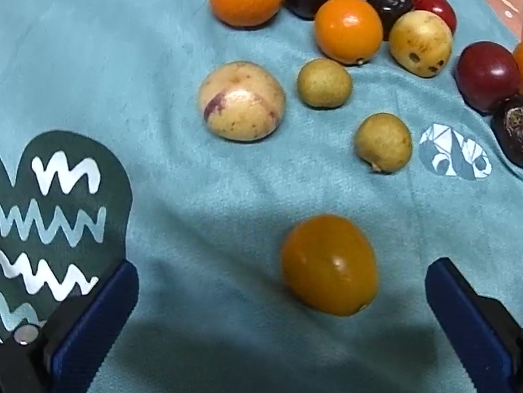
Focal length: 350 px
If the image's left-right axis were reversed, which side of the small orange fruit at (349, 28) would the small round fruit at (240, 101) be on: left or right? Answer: right
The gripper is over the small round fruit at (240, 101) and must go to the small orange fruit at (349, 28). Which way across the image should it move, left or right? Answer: right
